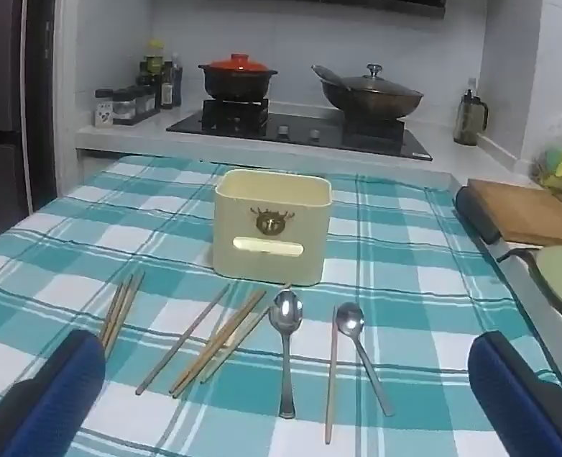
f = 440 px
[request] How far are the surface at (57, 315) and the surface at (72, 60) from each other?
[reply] 82.5 centimeters
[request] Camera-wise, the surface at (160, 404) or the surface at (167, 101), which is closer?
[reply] the surface at (160, 404)
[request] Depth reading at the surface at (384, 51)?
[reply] 149.5 centimeters
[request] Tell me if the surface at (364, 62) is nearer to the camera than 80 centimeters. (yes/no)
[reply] no
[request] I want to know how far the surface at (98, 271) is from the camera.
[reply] 60.5 centimeters
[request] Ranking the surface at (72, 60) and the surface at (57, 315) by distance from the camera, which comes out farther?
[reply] the surface at (72, 60)
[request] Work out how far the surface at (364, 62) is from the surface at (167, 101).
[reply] 73.6 centimeters
